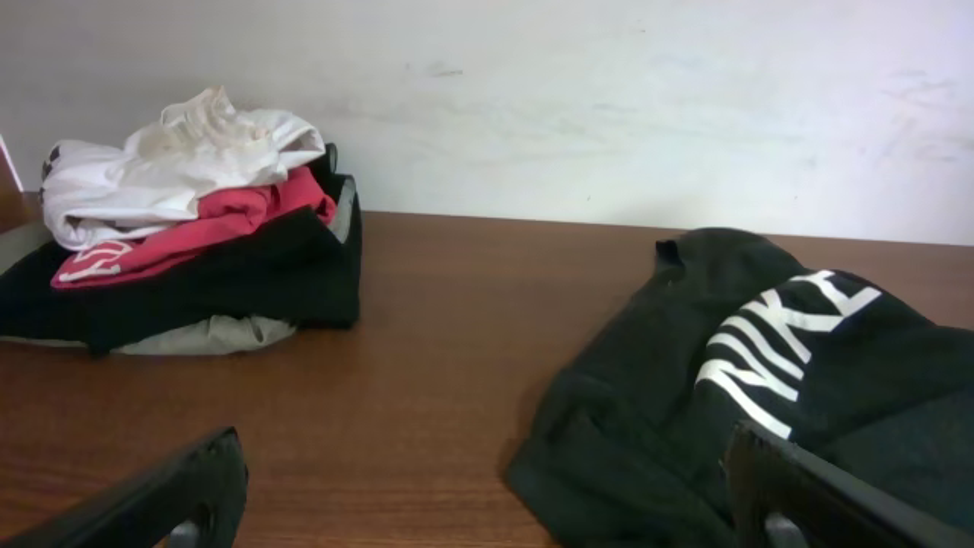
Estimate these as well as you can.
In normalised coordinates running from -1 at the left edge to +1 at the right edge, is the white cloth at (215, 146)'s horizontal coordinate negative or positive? negative
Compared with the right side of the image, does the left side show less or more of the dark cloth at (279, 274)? more
